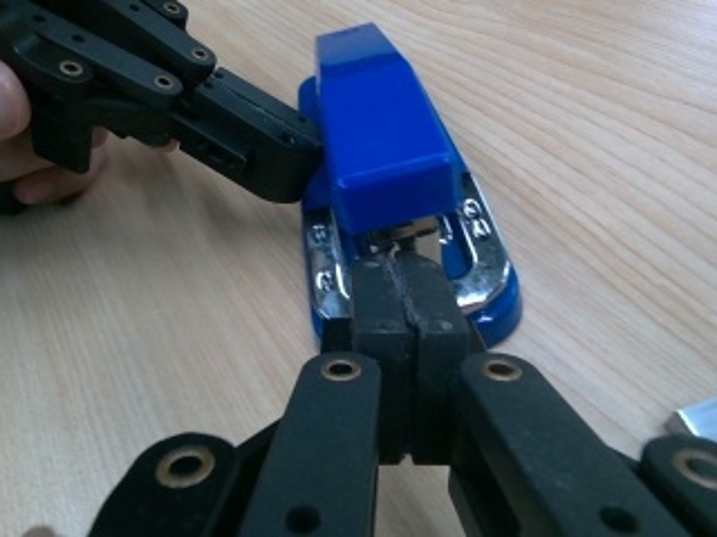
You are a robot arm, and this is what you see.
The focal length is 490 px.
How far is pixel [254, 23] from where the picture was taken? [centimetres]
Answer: 26.9 centimetres
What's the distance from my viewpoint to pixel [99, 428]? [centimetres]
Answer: 13.6 centimetres
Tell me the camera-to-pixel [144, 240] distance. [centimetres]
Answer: 18.0 centimetres
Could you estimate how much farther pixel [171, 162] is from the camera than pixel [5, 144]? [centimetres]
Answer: 5.0 centimetres
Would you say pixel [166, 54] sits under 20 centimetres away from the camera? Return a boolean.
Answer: true
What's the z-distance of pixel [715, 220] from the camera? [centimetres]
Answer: 14.0 centimetres
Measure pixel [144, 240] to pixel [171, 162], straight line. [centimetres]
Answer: 4.4 centimetres
